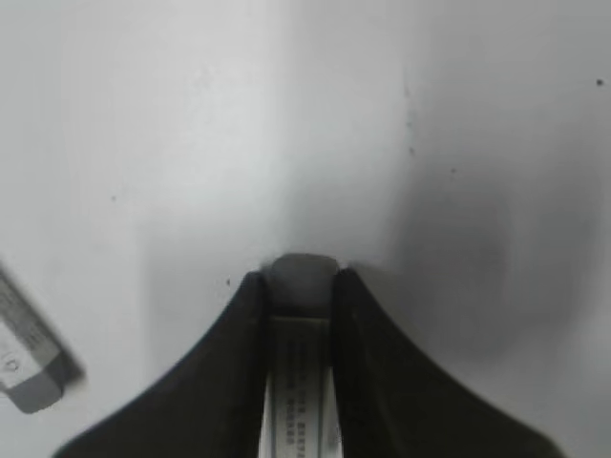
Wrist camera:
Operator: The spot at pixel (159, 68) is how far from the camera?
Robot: 4.1 inches
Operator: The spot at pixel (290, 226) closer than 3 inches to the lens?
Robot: nope
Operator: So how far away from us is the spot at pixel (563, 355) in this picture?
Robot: 4.7 inches
